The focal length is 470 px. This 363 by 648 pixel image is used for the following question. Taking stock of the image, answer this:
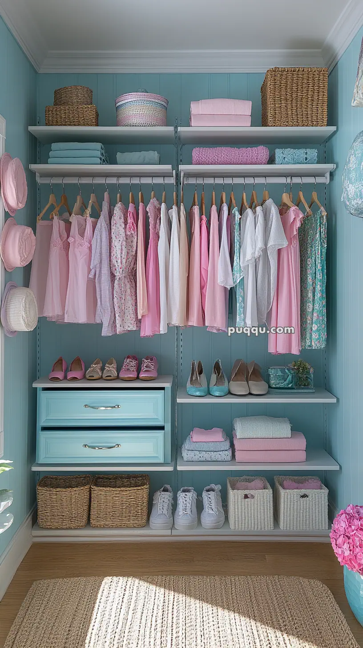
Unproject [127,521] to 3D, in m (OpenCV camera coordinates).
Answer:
(-0.32, 1.17, 2.79)

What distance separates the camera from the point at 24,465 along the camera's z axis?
2.76 m

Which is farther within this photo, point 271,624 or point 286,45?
point 286,45

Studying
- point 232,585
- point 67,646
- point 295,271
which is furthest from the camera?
point 295,271

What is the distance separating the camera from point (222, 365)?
10.2 feet

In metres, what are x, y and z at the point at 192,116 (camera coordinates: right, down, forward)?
(0.07, -1.19, 2.71)

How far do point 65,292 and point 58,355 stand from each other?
1.74ft

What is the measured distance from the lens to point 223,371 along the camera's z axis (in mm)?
3104

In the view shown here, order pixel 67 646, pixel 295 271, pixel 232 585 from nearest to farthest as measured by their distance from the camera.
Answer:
pixel 67 646
pixel 232 585
pixel 295 271

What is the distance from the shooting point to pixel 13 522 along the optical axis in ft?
8.29

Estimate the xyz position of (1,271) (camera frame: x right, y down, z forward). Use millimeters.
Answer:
(-838, -246, 2201)

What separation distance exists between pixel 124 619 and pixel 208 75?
3079 mm

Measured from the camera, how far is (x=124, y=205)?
3078 mm

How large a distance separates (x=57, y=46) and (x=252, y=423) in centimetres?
258

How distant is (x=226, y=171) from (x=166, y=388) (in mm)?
1322

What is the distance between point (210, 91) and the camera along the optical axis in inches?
120

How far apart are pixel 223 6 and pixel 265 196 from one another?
991mm

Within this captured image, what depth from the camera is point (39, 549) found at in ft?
8.81

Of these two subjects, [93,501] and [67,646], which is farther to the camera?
[93,501]

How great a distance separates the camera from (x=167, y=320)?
8.83ft

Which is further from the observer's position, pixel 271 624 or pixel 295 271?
pixel 295 271

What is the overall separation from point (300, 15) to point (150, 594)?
9.98 ft

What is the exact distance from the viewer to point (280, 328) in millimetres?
2723
